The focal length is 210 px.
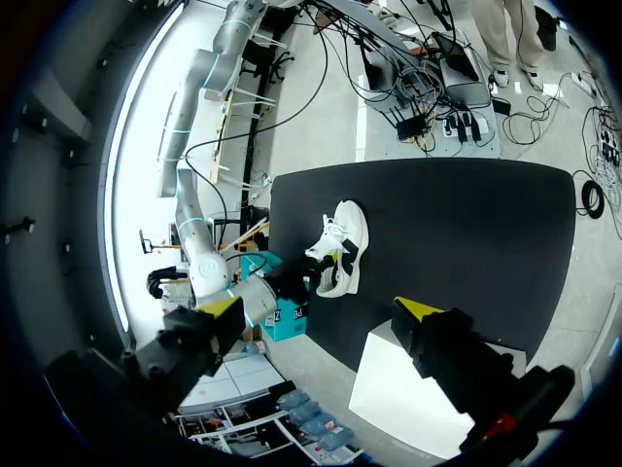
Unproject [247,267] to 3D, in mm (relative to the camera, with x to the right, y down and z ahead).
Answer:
(-356, 200, 1019)

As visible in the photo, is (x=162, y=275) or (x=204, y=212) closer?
(x=162, y=275)

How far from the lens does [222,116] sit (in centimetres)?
267.7

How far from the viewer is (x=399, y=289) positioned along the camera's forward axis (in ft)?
1.606

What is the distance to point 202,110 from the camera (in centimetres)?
273.8

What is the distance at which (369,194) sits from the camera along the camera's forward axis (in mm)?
570

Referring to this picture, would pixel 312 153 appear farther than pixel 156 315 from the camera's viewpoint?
No

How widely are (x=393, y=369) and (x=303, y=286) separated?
28.6 cm

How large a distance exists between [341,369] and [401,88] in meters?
2.370

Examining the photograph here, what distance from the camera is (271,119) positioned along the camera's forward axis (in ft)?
9.463

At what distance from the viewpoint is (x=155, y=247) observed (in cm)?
199.0

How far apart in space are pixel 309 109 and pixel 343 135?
0.749 meters

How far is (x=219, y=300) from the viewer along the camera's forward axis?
1.198 feet

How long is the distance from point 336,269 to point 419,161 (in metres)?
0.395

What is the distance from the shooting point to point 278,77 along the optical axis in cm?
265.3

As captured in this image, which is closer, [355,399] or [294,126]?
[355,399]

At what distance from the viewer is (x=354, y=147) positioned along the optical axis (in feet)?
5.231

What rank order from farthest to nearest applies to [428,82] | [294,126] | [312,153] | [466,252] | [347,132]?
[294,126], [312,153], [347,132], [428,82], [466,252]

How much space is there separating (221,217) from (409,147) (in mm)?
3115

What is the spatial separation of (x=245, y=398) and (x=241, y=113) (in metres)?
4.721

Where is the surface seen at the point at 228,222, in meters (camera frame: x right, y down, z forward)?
(-1.401, -0.105, 3.111)

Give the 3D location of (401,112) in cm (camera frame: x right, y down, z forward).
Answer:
(55.9, -75.3, 108.7)

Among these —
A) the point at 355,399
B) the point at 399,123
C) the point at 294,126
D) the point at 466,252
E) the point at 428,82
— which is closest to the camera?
the point at 466,252
